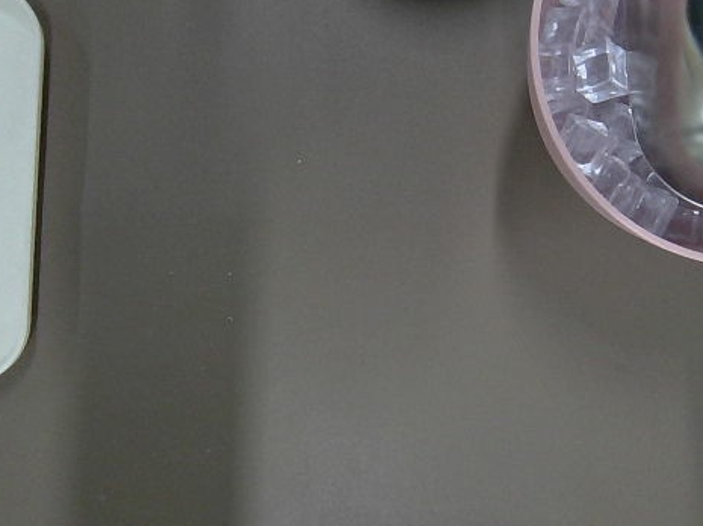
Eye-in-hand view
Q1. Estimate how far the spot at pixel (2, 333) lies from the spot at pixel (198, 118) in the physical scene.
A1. around 161 mm

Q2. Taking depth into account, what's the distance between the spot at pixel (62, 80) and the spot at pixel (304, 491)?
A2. around 270 mm

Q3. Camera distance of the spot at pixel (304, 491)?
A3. around 398 mm

